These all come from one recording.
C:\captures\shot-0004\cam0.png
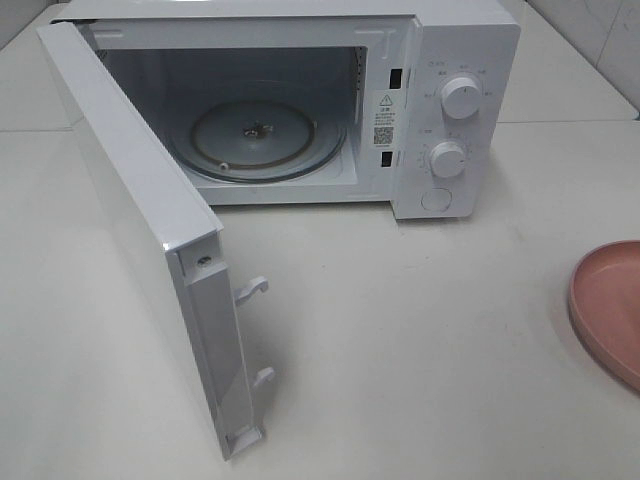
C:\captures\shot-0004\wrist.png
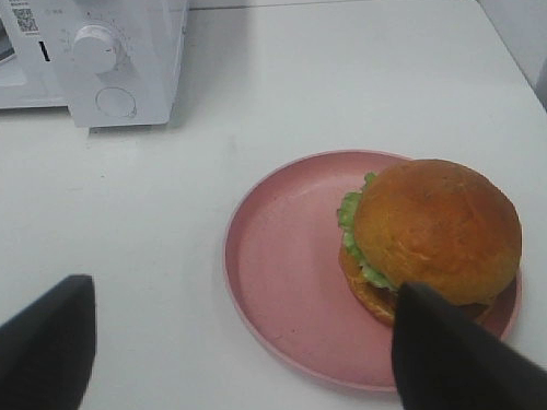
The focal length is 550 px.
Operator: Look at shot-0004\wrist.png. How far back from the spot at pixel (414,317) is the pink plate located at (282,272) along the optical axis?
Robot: around 30.2 centimetres
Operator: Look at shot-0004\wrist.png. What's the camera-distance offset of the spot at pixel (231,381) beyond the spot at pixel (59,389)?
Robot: around 27.0 centimetres
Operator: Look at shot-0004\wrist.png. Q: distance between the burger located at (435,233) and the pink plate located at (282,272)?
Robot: around 12.8 centimetres
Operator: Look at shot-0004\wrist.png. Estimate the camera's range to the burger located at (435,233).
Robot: around 33.0 centimetres
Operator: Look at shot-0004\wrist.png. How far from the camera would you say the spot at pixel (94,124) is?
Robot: around 50.3 centimetres
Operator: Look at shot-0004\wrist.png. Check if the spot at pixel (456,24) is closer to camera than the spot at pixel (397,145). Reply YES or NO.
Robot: NO
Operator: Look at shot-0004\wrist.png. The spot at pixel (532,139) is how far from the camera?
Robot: around 50.3 centimetres
